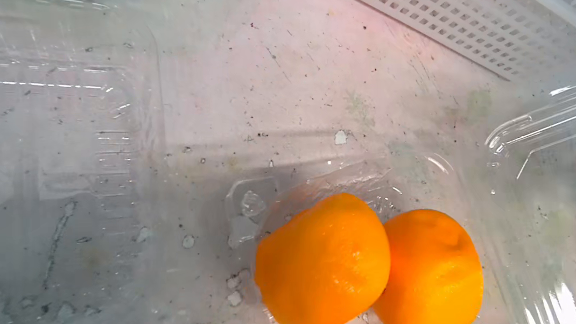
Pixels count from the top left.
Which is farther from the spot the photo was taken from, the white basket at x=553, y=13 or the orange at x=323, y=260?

the white basket

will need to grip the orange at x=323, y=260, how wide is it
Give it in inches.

2.7 inches

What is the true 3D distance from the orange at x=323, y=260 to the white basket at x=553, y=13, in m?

0.264 metres

